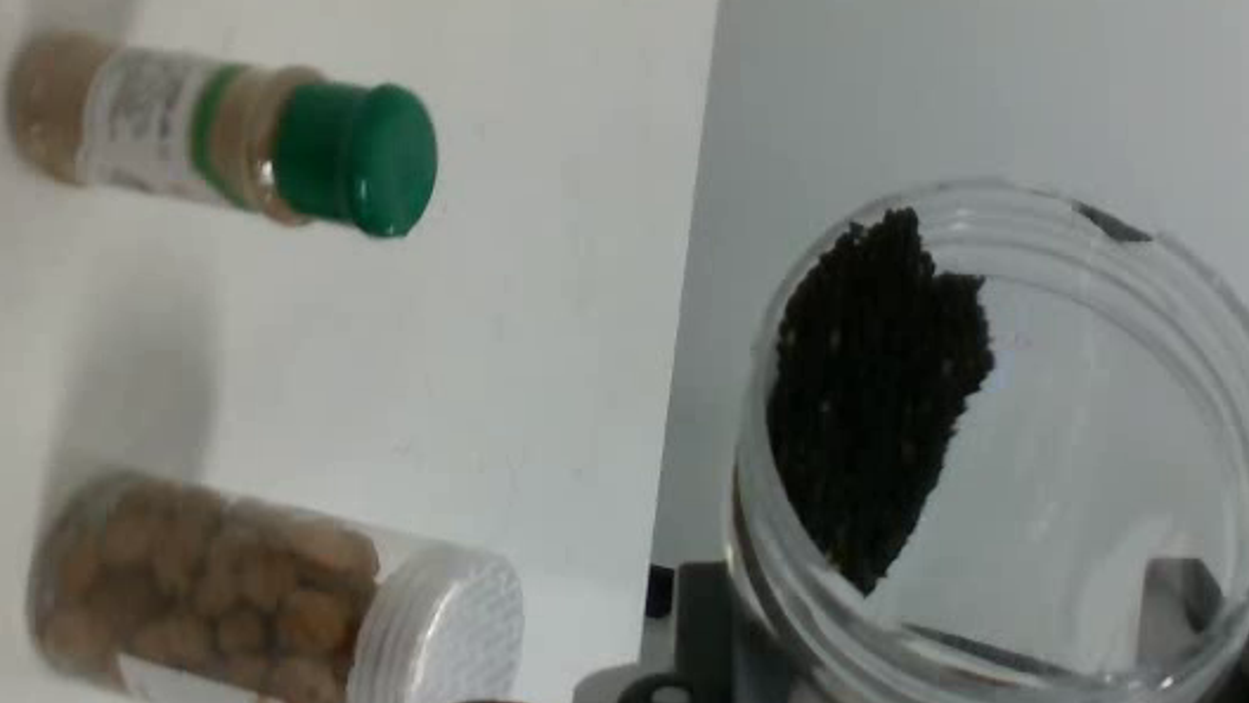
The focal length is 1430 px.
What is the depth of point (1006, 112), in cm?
103.0
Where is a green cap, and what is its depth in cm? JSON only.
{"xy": [358, 150], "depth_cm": 32.7}
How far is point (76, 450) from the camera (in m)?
0.399
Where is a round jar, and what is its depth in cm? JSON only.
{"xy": [299, 628], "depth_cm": 37.1}
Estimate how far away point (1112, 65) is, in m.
0.997
